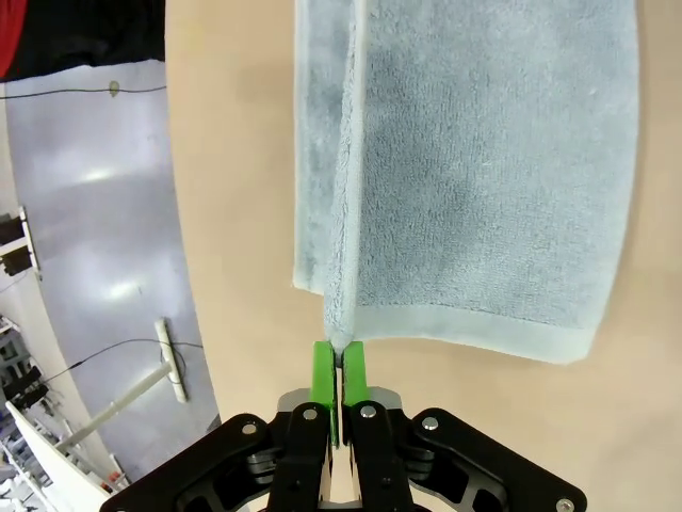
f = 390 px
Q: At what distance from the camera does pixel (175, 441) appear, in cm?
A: 221.3 centimeters
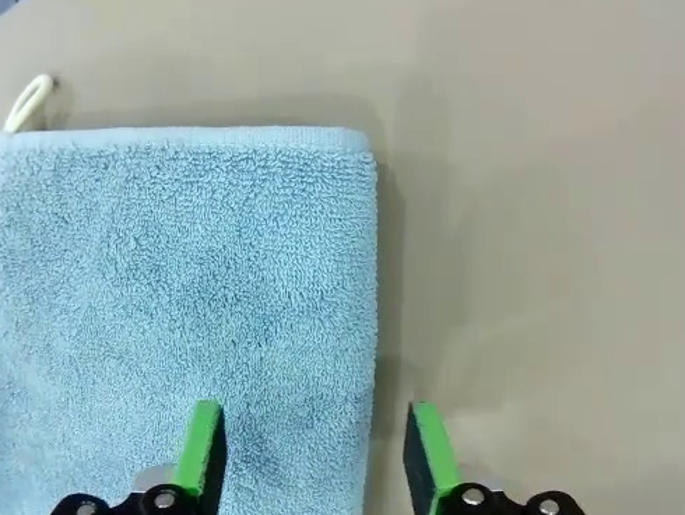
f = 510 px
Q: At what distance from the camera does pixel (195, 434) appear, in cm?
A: 12.6 centimeters
